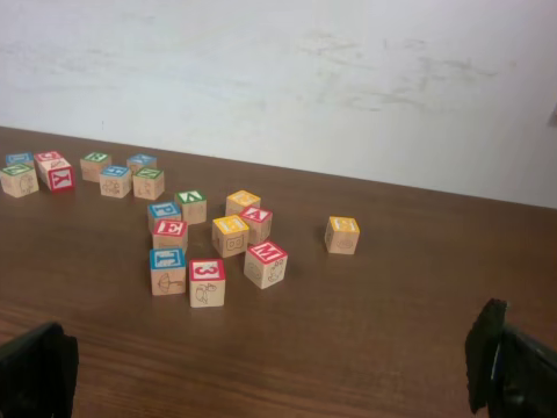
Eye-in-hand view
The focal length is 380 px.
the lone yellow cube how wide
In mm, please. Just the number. 36
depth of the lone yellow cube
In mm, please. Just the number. 418
